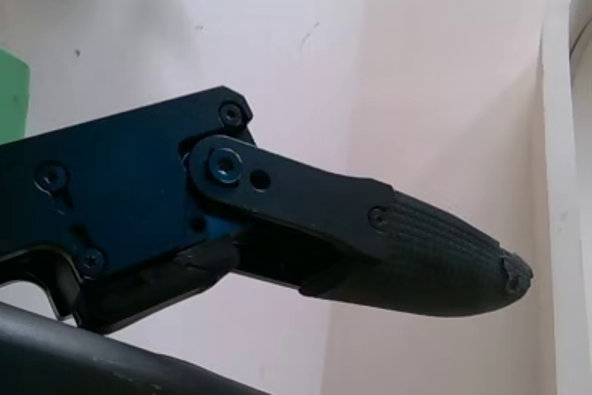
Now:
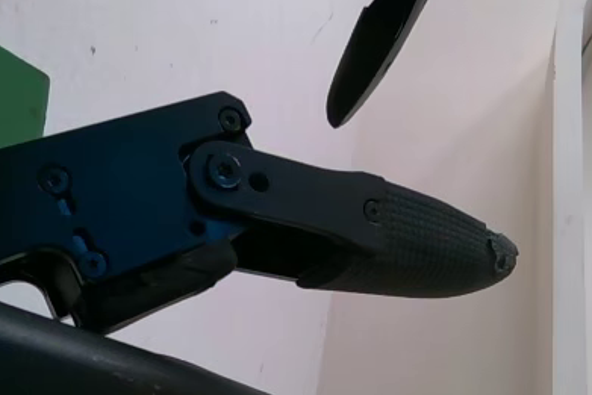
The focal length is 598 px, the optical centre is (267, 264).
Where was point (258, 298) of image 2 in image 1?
[255, 302]
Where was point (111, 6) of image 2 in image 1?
[96, 11]
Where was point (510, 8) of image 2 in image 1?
[498, 12]
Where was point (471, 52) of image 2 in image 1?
[461, 57]
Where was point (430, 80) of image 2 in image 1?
[422, 87]
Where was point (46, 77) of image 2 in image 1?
[26, 67]
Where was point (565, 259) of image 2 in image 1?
[563, 255]
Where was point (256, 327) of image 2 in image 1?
[255, 330]
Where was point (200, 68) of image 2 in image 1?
[188, 73]
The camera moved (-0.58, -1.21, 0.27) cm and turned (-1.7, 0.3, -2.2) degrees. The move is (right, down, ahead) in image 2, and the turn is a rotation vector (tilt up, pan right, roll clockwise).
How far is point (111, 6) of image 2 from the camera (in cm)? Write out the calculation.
Same point in image 1: (96, 11)
Lens distortion: small
Without the rotation = (96, 11) rotated by (1.7, -0.3, 2.2) degrees = (101, -17)
Parallax in y = -17 − 6 = -23 px
Pixels from centre = -17 − 264 = -281 px
Depth = (focal length × move down − pixels from centre × move ahead) / parallax = (598 × (-1.21) − (-281) × 0.27) / (-23) = (-723.58 − (-75.87)) / (-23) = -647.71 / (-23) = 28.2 cm
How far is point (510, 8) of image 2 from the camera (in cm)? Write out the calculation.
Same point in image 1: (498, 12)
Lens distortion: small
Without the rotation = (498, 12) rotated by (1.7, -0.3, 2.2) degrees = (507, 1)
Parallax in y = 1 − 8 = -7 px, too small to triangulate
Depth by eye ≈ 100.3 cm
